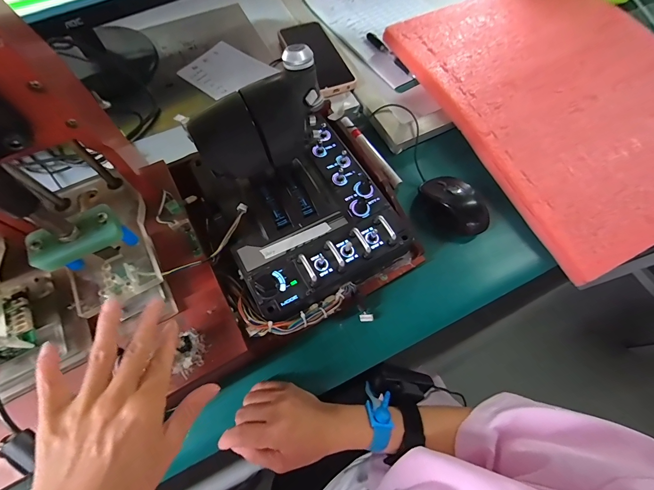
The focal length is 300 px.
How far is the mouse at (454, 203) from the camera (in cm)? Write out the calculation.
Edge pixels: (424, 206), (487, 206)
Actual size across the view ≈ 8.5 cm
Apparent size = 487 - 424 = 63 px
Depth = focal length × actual size / apparent size = 300 × 8.5 / 63 = 40.5 cm
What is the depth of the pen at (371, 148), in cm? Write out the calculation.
Edge pixels: (343, 116), (398, 184)
Actual size across the view ≈ 13.2 cm
Apparent size = √((398 - 343)² + (184 - 116)²) = 87 px
Depth = focal length × actual size / apparent size = 300 × 13.2 / 87 = 45.5 cm
